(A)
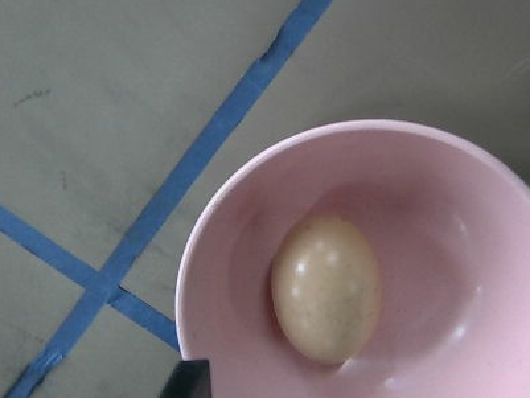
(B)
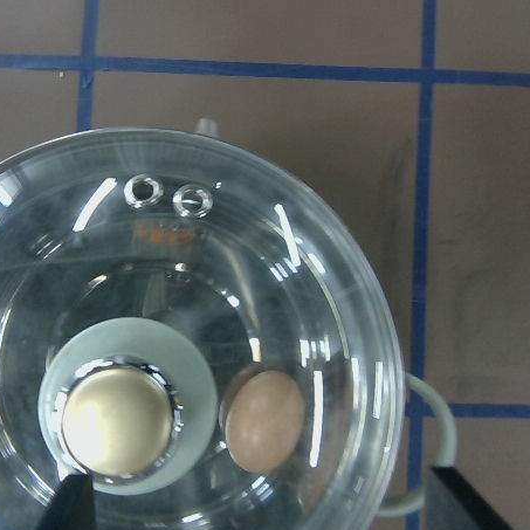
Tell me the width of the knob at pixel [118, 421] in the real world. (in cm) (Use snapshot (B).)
3.7
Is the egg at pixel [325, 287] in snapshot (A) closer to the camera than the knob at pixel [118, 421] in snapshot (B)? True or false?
False.
